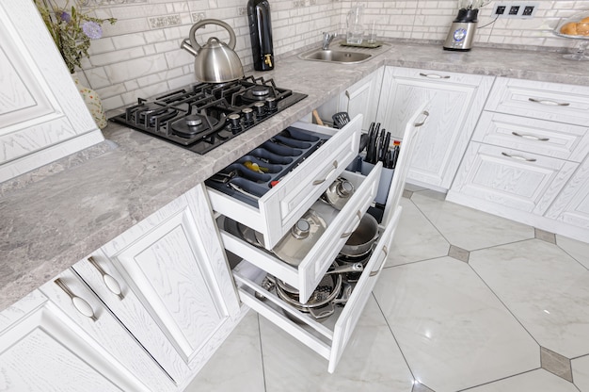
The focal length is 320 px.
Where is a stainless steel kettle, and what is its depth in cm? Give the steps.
Pixel: (214, 55)
Edge pixels: (194, 24), (230, 80)
Apparent size = √((230 − 194)² + (80 − 24)²) = 67 px
Physical size ≈ 22.0 cm
Depth = focal length × physical size ÷ apparent size = 320 × 22.0 ÷ 67 = 105.1 cm
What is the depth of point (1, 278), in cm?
53.6
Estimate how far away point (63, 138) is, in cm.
76.7
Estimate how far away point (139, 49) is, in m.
1.066
